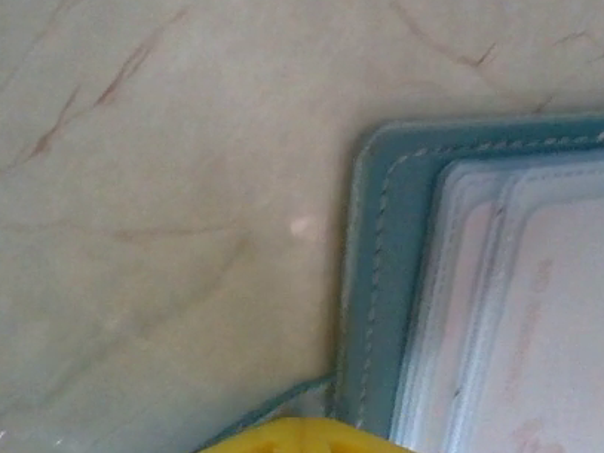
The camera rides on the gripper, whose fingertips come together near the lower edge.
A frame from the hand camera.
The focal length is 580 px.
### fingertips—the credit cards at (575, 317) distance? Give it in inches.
2.0 inches

